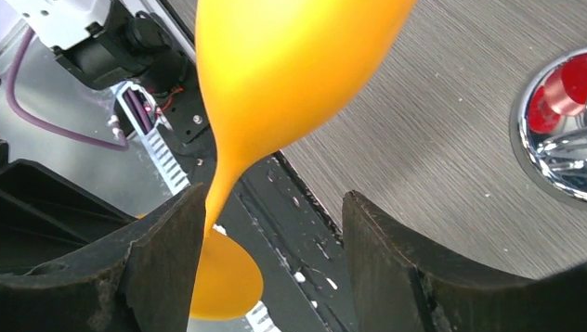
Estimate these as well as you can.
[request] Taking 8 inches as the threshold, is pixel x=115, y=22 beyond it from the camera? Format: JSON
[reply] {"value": true}
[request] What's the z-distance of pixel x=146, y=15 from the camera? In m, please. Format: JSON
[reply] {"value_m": 0.474}
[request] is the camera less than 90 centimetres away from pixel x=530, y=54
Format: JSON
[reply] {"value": true}
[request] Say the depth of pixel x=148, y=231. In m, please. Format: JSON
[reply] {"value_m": 0.099}
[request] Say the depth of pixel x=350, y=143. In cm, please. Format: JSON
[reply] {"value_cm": 42.6}
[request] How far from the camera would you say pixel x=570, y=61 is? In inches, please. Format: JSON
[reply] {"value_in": 14.0}
